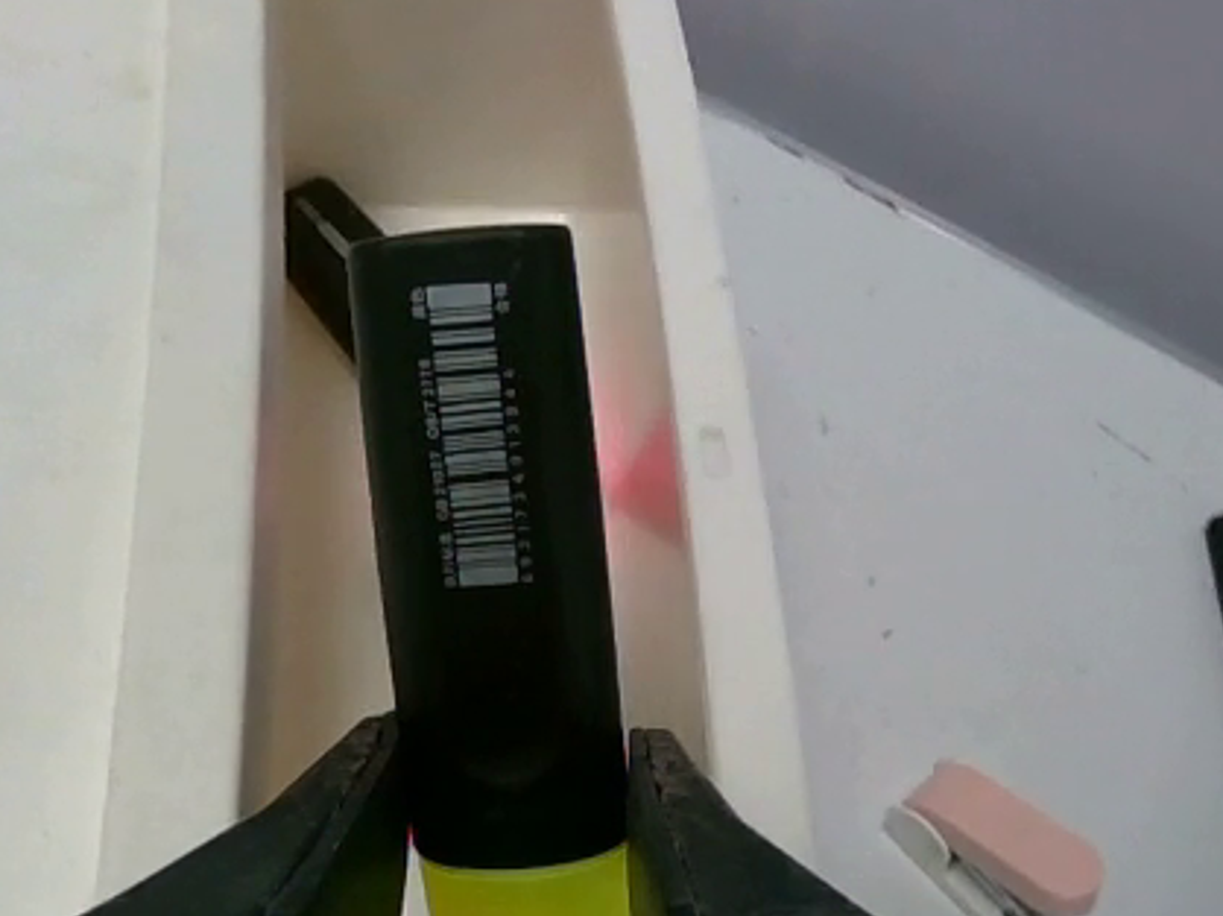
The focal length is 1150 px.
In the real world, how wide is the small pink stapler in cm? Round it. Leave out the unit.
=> 6
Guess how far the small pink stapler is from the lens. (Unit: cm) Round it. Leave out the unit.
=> 35
